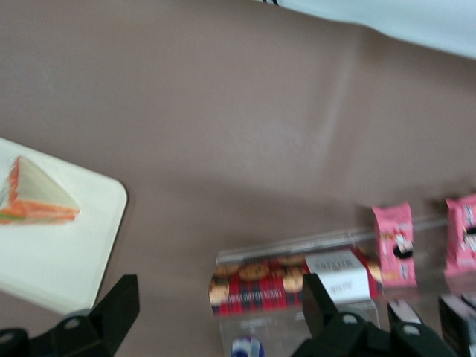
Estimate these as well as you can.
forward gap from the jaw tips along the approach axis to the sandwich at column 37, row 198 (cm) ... 30.4
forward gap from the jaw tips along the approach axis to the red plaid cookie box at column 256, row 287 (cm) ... 22.5
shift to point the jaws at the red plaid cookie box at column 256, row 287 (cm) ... 3.0 right and 12.6 down
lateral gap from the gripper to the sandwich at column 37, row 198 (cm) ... 32.2 left
